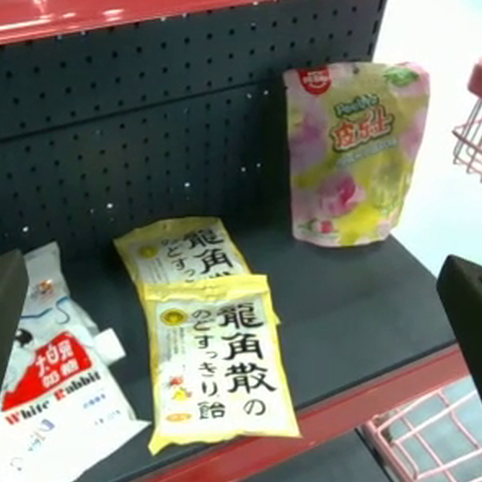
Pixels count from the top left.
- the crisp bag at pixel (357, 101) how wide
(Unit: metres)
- 0.152 metres
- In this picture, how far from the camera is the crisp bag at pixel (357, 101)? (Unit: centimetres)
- 58.2 centimetres
